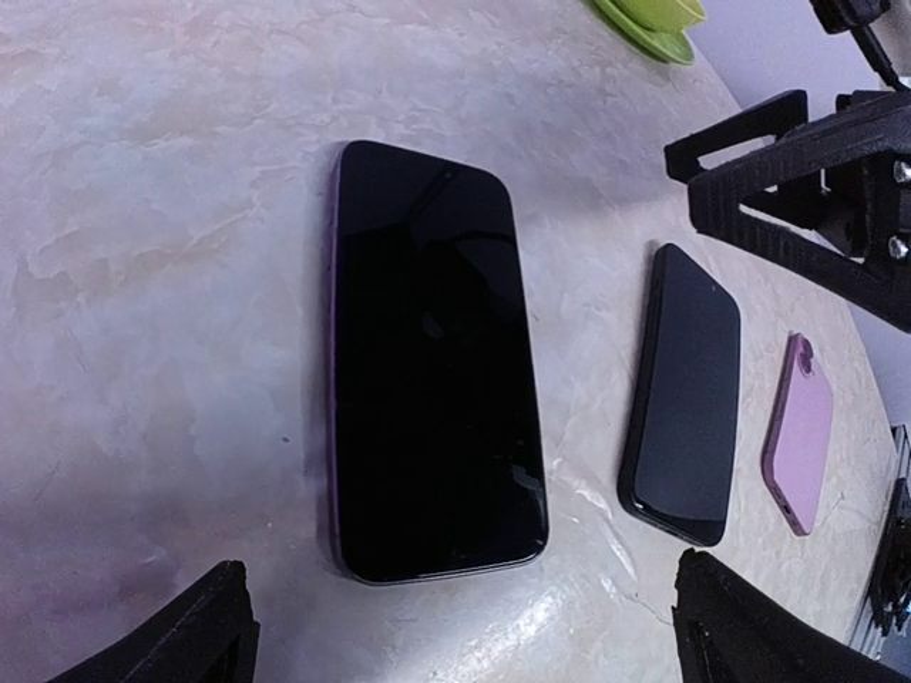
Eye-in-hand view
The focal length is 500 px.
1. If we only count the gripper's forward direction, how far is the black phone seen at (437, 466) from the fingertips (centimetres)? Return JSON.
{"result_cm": 5.2}
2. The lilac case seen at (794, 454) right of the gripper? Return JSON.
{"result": true}
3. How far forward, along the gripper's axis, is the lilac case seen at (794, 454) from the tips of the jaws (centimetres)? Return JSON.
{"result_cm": 14.0}
